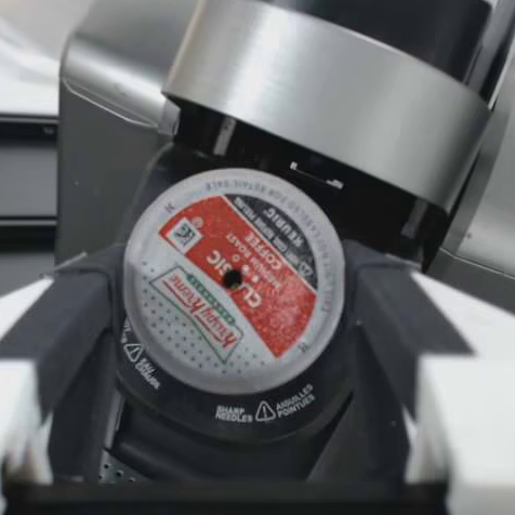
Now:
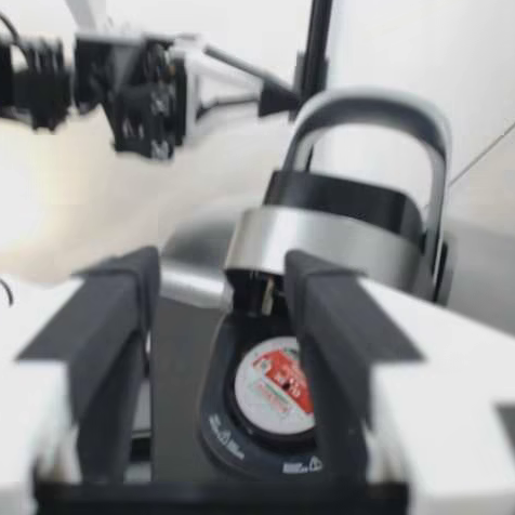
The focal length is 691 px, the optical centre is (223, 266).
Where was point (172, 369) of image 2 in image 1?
[89, 196]
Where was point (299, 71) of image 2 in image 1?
out of view
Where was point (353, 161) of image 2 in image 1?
out of view
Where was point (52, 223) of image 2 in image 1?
out of view
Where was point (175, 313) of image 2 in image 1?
[95, 123]
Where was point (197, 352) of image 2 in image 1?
[123, 181]
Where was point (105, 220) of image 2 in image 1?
out of view
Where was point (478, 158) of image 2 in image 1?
out of view
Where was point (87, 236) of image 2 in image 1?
out of view
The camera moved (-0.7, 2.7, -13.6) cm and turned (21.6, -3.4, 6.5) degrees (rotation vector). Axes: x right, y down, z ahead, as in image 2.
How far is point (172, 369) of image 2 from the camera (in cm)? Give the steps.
Same point in image 1: (89, 196)
Lens distortion: small
Corrected for the turn = (89, 196) rotated by (-21.6, 3.4, -6.5) degrees = (135, 475)
Shift in y = 475 − 369 = 106 px
Pixels from centre = 475 − 266 = 209 px
Depth = (focal length × move down − pixels from centre × move ahead) / shift = (691 × 2.7 − 209 × (-13.6)) / 106 = (1865.7 − (-2842.4)) / 106 = 4708.1 / 106 = 44.4 cm
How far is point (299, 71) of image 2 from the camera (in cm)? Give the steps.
Same point in image 1: out of view, so can't triangulate
Depth ≈ 90.1 cm
